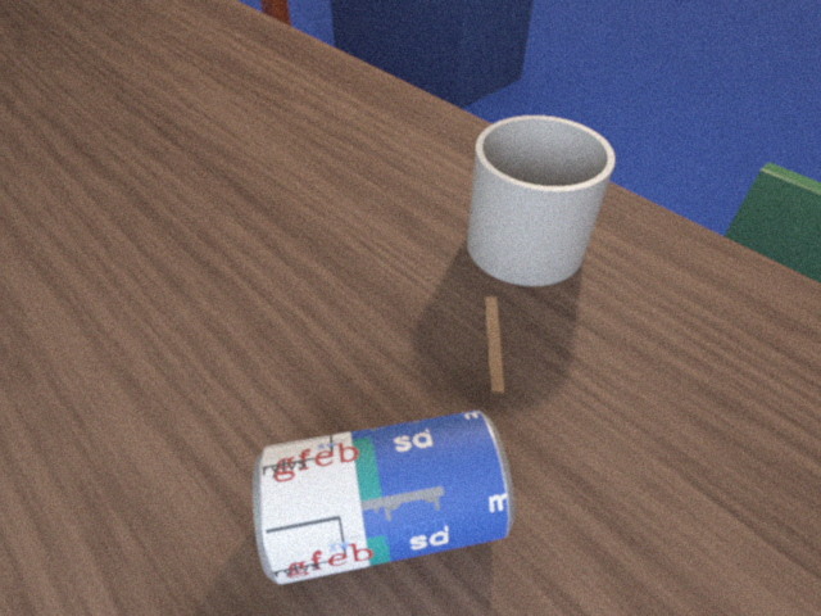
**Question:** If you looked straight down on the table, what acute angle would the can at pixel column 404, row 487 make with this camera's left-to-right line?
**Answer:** 11 degrees

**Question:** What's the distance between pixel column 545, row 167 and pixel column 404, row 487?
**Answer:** 12.2 inches

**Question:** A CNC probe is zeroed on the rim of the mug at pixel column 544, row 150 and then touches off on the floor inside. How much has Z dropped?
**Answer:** 3.5 inches

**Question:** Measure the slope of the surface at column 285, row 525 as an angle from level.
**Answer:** 35 degrees

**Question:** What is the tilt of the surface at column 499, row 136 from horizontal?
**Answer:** 90 degrees

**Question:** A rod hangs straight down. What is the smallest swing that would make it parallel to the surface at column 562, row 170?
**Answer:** 0 degrees

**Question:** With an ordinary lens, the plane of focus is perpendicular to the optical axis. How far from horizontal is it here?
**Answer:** 42 degrees

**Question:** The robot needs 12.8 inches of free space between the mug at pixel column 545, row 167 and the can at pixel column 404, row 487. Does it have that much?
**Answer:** No

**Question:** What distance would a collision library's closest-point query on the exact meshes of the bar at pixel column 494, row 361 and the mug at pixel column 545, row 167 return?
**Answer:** 0.9 inches

